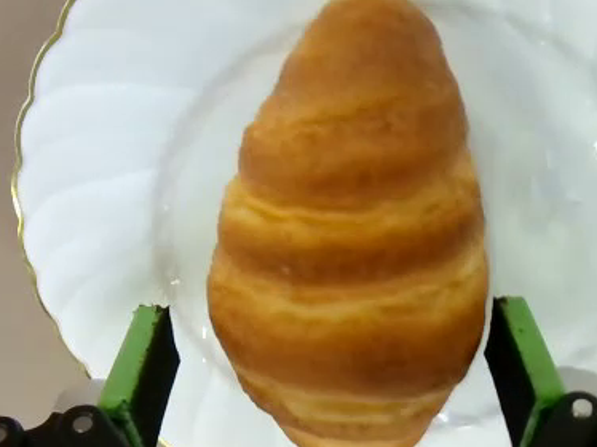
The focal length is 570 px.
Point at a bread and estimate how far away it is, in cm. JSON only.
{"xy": [348, 233], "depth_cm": 11.3}
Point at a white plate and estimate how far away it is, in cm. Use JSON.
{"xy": [591, 53], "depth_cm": 12.1}
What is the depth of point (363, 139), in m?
0.110
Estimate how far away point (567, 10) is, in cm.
11.7
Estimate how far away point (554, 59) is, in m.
0.124
